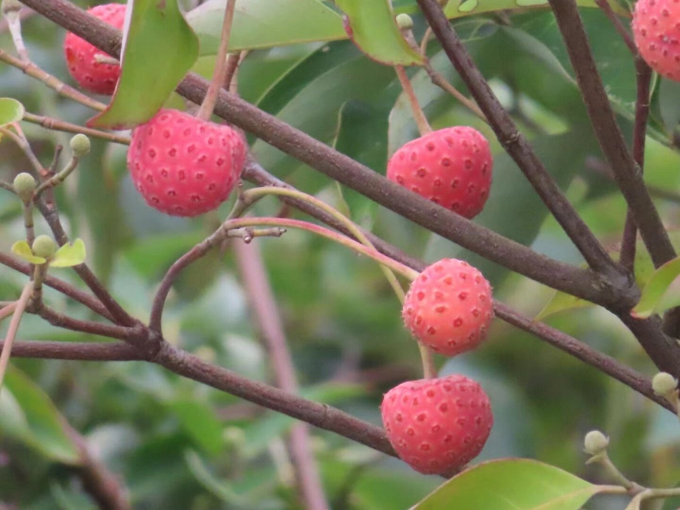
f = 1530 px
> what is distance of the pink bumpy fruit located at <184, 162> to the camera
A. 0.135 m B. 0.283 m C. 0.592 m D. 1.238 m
B
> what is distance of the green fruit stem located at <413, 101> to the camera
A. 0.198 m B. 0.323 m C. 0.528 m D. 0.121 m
B
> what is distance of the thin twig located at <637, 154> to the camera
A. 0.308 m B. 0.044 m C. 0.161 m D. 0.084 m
A
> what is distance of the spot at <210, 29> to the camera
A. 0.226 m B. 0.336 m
B
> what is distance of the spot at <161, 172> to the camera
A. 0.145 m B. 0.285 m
B
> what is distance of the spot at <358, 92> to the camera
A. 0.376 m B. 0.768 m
A
